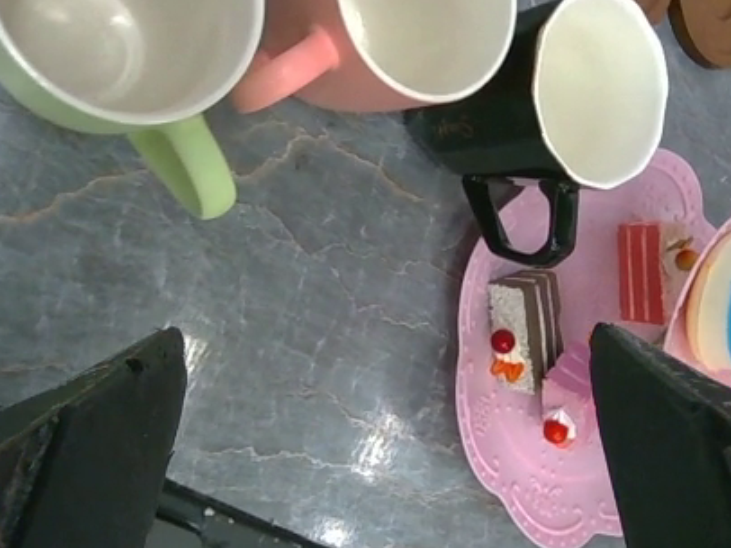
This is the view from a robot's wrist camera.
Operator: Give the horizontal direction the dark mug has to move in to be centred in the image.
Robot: left
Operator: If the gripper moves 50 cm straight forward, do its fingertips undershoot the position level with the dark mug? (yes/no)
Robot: no
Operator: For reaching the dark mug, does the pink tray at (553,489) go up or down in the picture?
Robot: up
